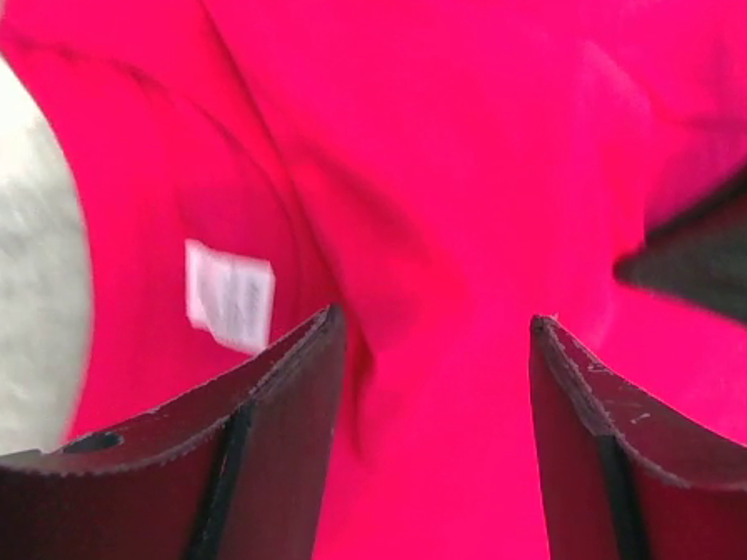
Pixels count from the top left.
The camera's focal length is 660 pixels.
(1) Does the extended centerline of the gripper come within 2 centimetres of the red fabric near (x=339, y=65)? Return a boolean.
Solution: False
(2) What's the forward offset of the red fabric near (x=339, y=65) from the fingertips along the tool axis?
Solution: 104 millimetres
